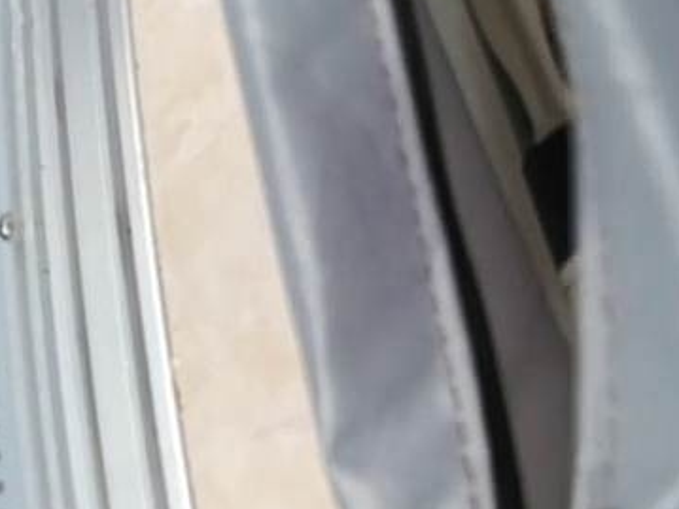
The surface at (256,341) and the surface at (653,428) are 7.2 inches apart.
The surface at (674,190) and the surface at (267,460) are 7.2 inches apart.
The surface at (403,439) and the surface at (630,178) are 1.6 inches apart.
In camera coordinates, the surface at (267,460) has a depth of 9.8 inches.
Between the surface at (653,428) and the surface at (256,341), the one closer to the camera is the surface at (653,428).
